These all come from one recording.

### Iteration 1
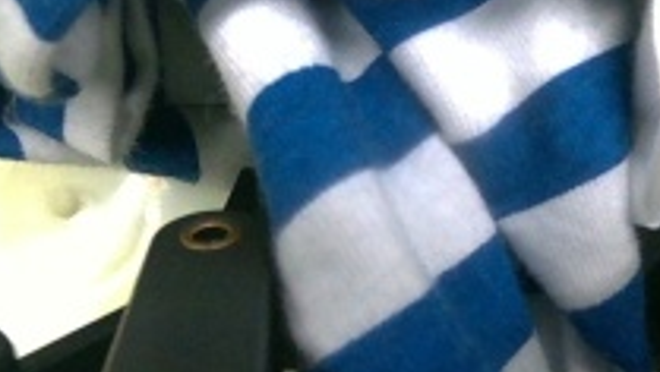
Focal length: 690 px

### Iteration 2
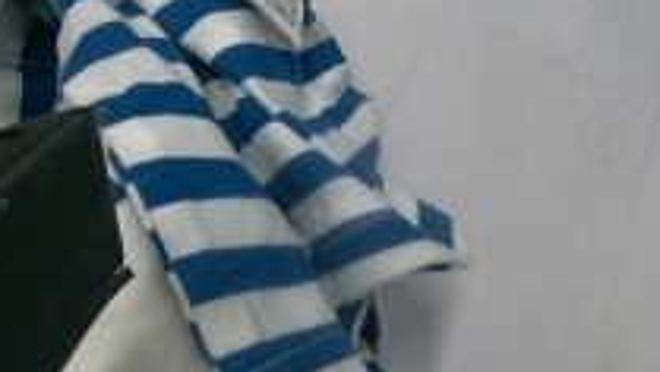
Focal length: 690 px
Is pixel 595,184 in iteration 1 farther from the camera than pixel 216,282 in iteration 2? No.
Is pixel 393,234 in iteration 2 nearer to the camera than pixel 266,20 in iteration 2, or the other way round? Pixel 393,234 in iteration 2.
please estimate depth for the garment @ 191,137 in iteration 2 137 mm.
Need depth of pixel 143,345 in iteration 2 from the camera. 124 mm.
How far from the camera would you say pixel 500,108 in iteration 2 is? 240 mm.
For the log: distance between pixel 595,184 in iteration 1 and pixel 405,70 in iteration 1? 25 mm.
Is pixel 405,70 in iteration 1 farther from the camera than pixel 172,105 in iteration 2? No.
